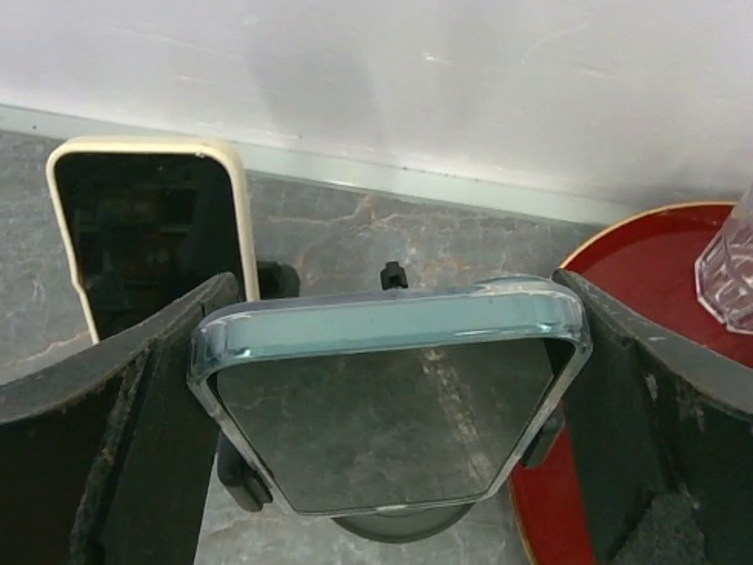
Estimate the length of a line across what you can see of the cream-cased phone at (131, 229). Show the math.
Real size ≈ 7.9 cm
Edge pixels: (65, 246), (248, 201)
Size in pixels = √((248 - 65)² + (246 - 201)²) = 188 px
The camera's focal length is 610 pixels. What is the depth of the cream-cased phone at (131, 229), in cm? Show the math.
Depth = focal length · real size / size in pixels = 610 · 7.9 / 188 = 25.6 cm
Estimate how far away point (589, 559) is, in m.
0.316
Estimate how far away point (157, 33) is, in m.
0.373
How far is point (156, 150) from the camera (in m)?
0.226
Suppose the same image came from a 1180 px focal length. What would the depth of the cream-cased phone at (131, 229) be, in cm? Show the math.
Depth = focal length · real size / size in pixels = 1180 · 7.9 / 188 = 49.6 cm
